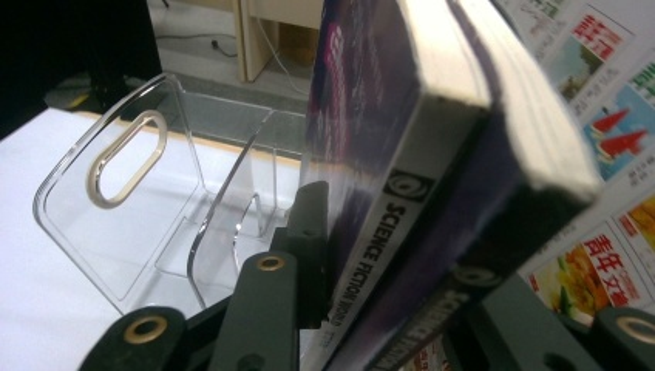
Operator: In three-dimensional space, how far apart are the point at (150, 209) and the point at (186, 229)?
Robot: Around 6.3 cm.
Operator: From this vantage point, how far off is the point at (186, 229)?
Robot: Around 32.6 cm.
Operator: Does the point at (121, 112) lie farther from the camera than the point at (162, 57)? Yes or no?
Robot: No.
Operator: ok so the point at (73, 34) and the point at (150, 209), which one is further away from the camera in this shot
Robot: The point at (73, 34).
